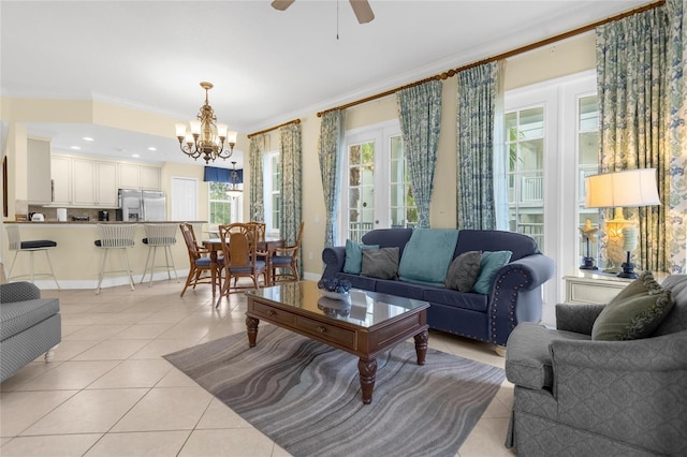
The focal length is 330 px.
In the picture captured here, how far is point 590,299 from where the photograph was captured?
234cm

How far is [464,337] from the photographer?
9.96 feet

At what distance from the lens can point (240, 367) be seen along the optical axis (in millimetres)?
2389

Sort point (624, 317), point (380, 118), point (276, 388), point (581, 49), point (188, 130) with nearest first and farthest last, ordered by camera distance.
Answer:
point (624, 317)
point (276, 388)
point (581, 49)
point (380, 118)
point (188, 130)

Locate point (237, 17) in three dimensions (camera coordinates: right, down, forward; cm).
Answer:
(-100, -199, 307)

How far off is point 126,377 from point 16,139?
5077 millimetres

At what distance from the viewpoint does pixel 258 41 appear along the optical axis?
3484 mm

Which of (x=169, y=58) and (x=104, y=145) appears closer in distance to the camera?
(x=169, y=58)

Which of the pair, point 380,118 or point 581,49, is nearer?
point 581,49

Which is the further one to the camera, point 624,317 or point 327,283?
point 327,283

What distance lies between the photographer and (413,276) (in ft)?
11.2

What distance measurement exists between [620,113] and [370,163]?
2.89m

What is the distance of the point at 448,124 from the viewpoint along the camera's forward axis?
389cm

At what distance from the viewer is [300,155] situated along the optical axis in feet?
18.6

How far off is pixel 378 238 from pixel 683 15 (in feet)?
10.4

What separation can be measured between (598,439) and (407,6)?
331cm

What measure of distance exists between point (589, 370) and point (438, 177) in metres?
2.93

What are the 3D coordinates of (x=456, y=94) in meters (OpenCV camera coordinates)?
(1.32, -1.56, 3.81)

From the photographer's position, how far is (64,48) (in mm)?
3654

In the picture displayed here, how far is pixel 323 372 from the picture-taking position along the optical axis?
7.57 ft

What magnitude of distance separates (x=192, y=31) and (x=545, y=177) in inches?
152

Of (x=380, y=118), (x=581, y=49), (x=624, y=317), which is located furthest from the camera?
(x=380, y=118)

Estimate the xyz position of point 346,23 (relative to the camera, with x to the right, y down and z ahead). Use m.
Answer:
(0.03, -2.00, 3.17)
